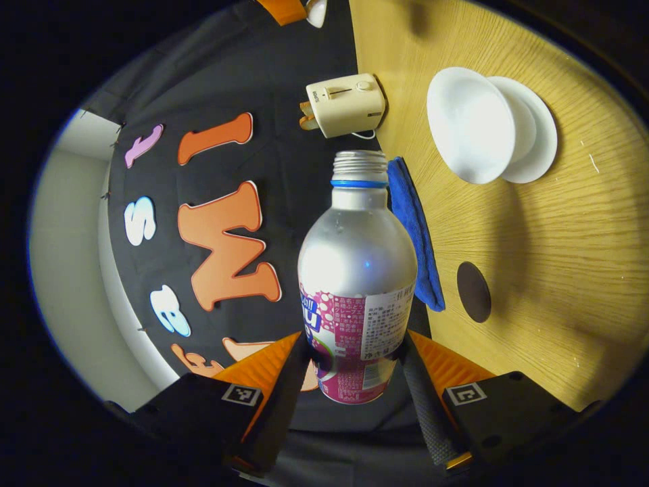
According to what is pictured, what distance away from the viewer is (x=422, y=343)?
10.7 cm

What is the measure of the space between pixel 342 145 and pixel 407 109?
318 millimetres

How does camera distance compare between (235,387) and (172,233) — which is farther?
(172,233)

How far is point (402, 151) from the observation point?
0.391 m

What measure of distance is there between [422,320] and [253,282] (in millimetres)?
494

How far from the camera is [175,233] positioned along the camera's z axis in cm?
62.8

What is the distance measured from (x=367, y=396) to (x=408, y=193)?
38.2 cm

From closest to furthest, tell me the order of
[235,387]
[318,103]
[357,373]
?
[235,387] → [357,373] → [318,103]

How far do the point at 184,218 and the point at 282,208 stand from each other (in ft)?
1.185

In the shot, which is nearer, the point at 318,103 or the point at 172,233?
the point at 318,103

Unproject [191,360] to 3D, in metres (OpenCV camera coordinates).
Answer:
(-0.580, 0.544, 0.651)

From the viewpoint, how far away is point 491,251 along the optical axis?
6.88 inches

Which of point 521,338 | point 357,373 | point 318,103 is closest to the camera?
point 357,373

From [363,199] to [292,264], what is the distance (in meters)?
0.495

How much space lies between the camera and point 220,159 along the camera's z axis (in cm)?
62.2

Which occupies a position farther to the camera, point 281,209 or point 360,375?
point 281,209

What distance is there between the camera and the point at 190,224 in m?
0.612

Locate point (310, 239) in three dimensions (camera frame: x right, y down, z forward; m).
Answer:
(-0.007, -0.002, 0.101)

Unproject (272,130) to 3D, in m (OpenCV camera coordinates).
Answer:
(-0.174, -0.395, 0.577)

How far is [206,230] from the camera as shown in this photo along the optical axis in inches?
23.65

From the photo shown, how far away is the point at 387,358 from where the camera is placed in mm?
105

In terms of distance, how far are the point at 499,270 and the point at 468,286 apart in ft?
0.294

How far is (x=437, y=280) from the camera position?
0.363 metres
